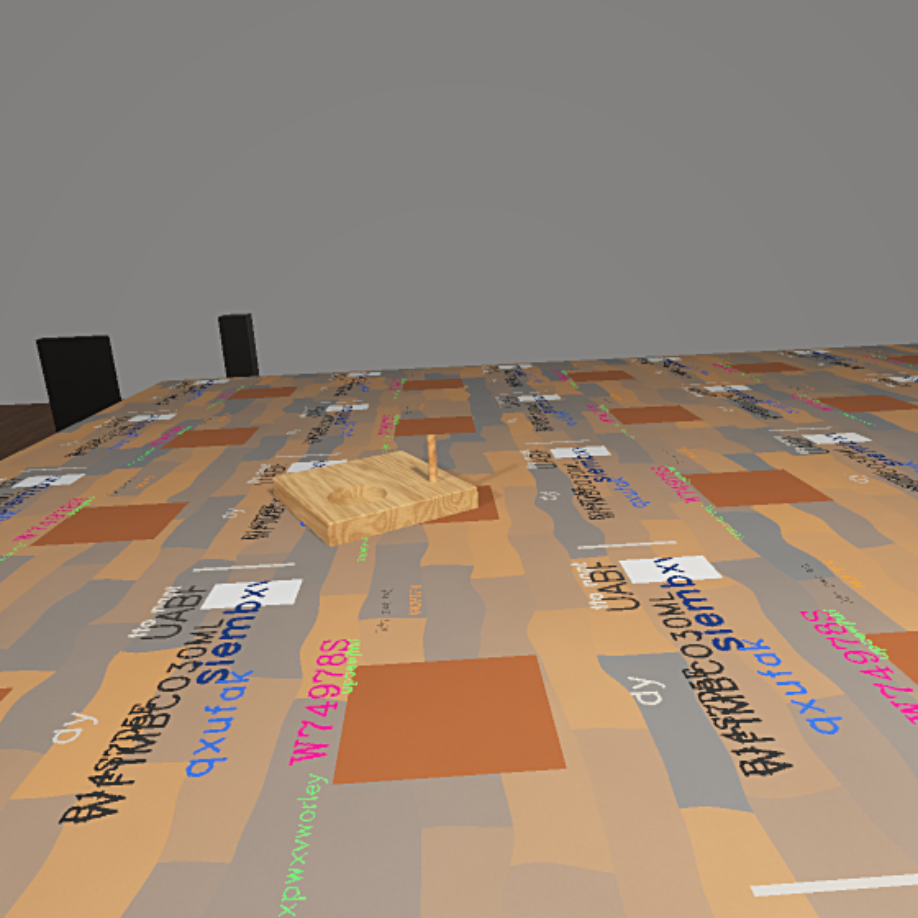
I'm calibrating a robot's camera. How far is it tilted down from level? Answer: roughly 17°
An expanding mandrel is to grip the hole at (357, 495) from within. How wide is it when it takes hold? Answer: roughly 3 centimeters
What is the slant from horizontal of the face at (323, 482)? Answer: roughly 0°
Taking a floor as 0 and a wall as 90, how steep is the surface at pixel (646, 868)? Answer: roughly 0°
